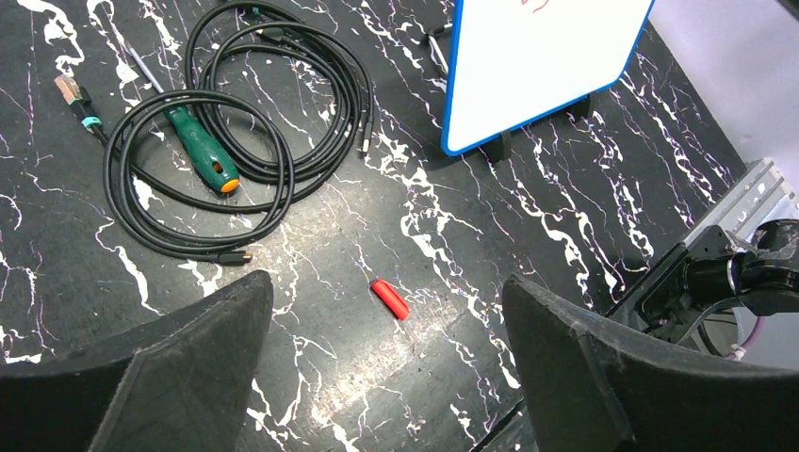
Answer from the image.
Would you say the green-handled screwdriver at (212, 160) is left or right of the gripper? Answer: left
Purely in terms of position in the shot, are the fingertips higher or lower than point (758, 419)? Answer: higher
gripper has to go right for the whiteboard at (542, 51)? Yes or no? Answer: yes
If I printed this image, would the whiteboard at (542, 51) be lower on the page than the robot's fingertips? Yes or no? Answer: no
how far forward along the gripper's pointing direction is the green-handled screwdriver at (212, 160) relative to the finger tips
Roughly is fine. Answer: 17cm
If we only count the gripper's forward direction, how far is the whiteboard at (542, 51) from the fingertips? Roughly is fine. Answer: 30cm
